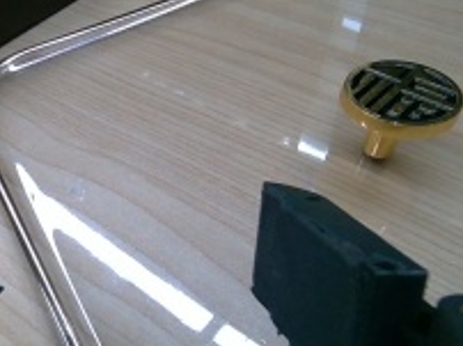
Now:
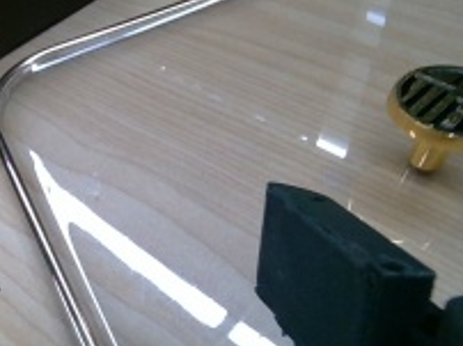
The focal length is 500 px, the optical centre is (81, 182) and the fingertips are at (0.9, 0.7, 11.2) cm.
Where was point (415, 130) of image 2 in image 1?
[365, 120]
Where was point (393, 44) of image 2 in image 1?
[351, 43]
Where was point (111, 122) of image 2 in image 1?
[86, 119]
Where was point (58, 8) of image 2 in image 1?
[36, 10]
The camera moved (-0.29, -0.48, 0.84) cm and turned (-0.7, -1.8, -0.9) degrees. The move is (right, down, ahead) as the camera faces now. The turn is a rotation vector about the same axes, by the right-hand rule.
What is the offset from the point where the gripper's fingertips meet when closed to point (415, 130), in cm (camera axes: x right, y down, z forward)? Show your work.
In image 1: (365, 120)
Lens distortion: small
Corrected for the turn = (365, 120) rotated by (0.7, 1.8, 0.9) degrees = (388, 117)
Parallax in x = 388 - 415 = -27 px
Pixels from centre = 388 - 81 = 307 px
Depth = (focal length · move right - pixels from centre · move ahead) / parallax = (500 · (-0.29) - 307 · 0.84) / (-27) = (-145 - 257.88) / (-27) = -402.88 / (-27) = 14.9 cm
Right of the camera ≈ 10.1 cm
Down from the camera ≈ -1.6 cm
From the fingertips = (right, down, depth) - fingertips = (10.1, -1.6, 14.9) - (0.9, 0.7, 11.2) = (9.2, -2.3, 3.7) cm
Between the fingers? no
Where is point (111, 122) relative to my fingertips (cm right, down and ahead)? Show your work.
In image 1: (86, 119)
Lens distortion: small
Corrected for the turn = (86, 119) rotated by (0.7, 1.8, 0.9) degrees = (103, 113)
Parallax in y = 113 - 122 = -9 px, too small to triangulate
Estimated depth ≈ 19.8 cm
Right of the camera = (x - centre x) · depth / focal length = (111 - 81) · 19.8 / 500 = 1.2 cm
Down from the camera = (y - centre y) · depth / focal length = (122 - 182) · 19.8 / 500 = -2.4 cm
From the fingertips = (right, down, depth) - fingertips = (1.2, -2.4, 19.8) - (0.9, 0.7, 11.2) = (0.3, -3.1, 8.6) cm
Between the fingers? no
